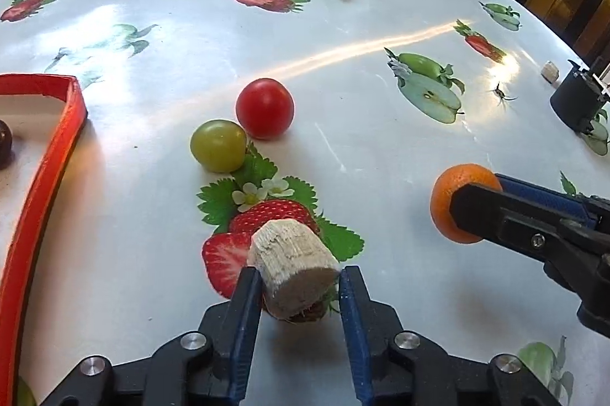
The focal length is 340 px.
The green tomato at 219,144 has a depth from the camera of 0.155 metres.
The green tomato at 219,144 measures 0.027 metres across.
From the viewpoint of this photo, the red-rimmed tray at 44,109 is 0.158 metres away.
